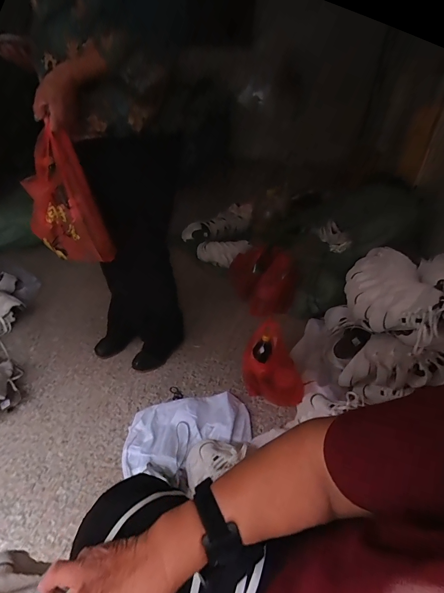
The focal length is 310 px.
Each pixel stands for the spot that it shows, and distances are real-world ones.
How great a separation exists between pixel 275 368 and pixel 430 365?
1.482 ft

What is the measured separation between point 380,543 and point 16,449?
99.5 centimetres

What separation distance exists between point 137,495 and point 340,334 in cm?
84.7

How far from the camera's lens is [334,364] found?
1.057m

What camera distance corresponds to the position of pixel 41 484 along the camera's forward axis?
805 millimetres

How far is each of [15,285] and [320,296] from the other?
1413mm

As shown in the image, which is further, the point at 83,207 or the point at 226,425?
the point at 226,425

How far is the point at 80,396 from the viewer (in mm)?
1038

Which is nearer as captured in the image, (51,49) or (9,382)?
(51,49)

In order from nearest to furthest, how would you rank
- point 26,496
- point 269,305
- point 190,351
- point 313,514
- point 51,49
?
point 313,514, point 51,49, point 26,496, point 190,351, point 269,305

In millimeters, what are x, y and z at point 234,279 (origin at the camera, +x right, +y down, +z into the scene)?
(59, -78, 1423)

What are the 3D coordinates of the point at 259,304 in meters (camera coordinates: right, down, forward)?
(0.167, 0.034, 1.363)

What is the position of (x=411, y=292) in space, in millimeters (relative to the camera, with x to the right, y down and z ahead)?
(515, -12, 836)

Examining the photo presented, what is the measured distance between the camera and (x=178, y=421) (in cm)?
95.2

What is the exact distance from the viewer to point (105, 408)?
997mm

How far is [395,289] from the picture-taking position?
2.830ft

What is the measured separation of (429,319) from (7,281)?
1686 millimetres

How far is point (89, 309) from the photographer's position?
4.801 ft

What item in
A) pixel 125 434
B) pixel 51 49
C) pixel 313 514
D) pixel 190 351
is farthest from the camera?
pixel 190 351

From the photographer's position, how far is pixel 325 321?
3.912 feet

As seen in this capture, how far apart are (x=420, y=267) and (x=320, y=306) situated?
1.496ft

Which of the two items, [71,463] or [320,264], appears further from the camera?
[320,264]

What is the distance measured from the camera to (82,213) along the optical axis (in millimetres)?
717
